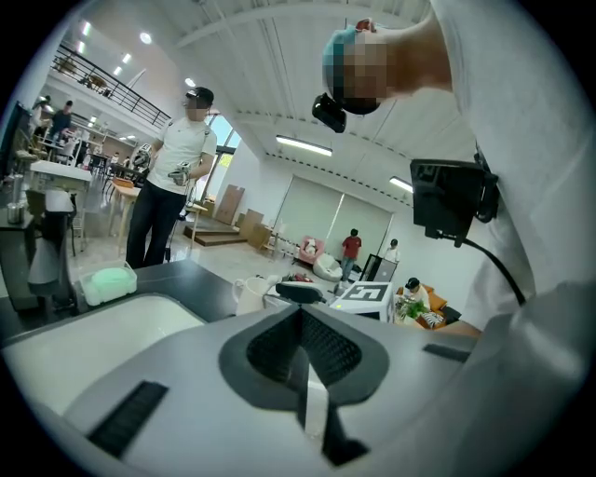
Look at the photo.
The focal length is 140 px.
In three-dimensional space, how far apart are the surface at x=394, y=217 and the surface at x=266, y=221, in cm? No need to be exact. Around 341 cm.
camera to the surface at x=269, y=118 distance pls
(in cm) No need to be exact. Maybe 225 cm.
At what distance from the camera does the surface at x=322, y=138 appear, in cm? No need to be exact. That's 239 cm.
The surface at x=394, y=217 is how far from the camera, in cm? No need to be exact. The camera is 326 cm from the surface at x=394, y=217.
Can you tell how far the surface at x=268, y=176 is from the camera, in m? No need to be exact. Somewhere near 3.67 m.
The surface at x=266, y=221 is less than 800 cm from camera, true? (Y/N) Y
